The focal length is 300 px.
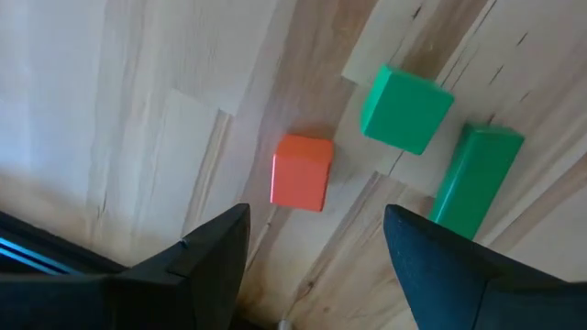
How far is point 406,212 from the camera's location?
0.098 m

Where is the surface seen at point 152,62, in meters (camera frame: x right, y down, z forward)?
(-0.084, -0.062, 0.173)

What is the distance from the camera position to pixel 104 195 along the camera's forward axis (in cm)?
22.8

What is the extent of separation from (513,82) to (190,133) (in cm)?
18.2

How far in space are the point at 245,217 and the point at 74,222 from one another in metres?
0.229

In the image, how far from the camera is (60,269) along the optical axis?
9.79 inches

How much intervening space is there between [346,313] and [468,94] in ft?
0.612

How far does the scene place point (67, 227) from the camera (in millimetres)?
251

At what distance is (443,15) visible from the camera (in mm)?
139

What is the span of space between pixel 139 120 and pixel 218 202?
7.5cm

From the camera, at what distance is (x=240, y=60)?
0.164 meters

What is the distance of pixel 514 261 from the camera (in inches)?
2.60

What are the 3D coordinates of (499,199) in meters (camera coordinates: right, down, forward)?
(0.121, 0.019, 0.175)

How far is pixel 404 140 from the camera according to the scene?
0.138m

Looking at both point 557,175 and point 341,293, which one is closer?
point 557,175

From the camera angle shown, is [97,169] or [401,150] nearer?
[401,150]

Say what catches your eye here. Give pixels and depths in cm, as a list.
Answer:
- red cube [301,171]: 15.9 cm
- green cube [404,108]: 13.1 cm
- green bar [477,179]: 15.5 cm

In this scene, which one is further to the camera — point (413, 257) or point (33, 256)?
point (33, 256)
